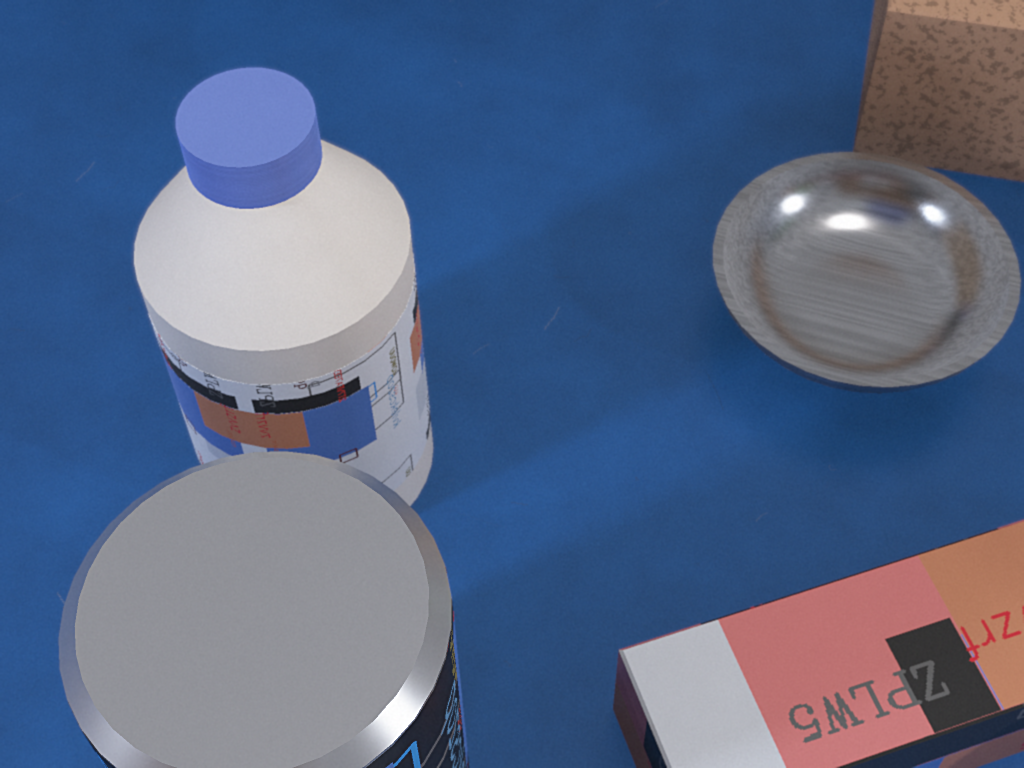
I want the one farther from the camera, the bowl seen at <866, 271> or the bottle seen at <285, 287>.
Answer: the bowl
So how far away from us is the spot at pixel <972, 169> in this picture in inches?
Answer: approximately 19.3 inches
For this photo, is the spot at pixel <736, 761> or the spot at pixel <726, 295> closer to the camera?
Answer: the spot at pixel <736, 761>
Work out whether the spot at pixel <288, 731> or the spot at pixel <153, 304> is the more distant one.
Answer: the spot at pixel <153, 304>
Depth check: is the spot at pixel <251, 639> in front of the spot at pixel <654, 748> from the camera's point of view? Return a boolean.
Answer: true
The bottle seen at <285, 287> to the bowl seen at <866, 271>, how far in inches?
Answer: approximately 8.0 inches
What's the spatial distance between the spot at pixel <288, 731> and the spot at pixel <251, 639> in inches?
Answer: approximately 0.8 inches
